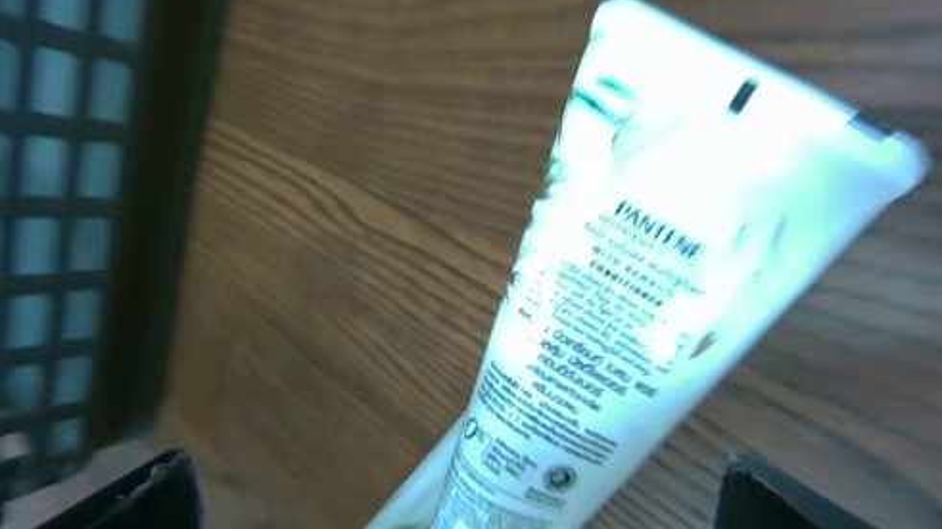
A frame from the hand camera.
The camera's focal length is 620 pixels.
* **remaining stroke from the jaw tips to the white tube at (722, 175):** 5.2 cm
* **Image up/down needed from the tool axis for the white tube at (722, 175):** up
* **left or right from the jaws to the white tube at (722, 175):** right
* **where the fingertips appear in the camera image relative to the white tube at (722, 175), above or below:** below
